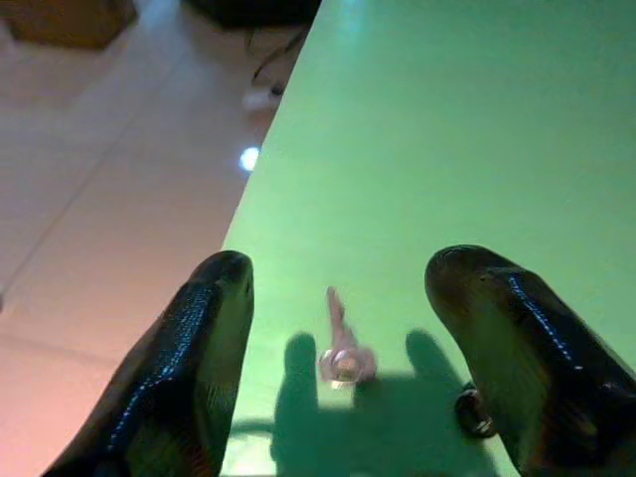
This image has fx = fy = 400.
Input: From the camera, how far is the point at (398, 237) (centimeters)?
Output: 23.1 cm
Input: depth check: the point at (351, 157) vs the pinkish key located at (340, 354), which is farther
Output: The point at (351, 157)
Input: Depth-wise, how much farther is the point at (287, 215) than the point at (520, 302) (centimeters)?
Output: 17.0 cm
